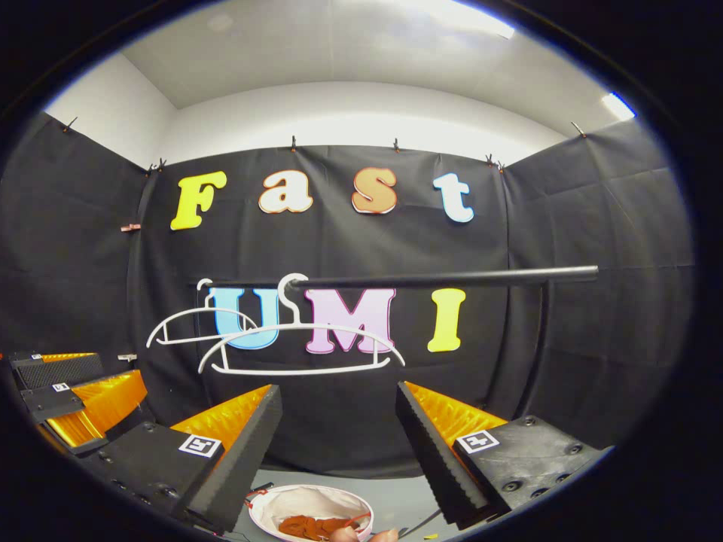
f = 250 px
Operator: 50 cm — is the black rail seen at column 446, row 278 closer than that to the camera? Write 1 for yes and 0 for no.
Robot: 1
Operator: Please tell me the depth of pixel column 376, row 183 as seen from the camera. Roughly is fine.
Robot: Roughly 105 cm.
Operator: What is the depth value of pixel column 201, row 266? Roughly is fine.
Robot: It's roughly 87 cm from the lens.
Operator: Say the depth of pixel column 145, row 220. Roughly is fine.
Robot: I'd say 82 cm.
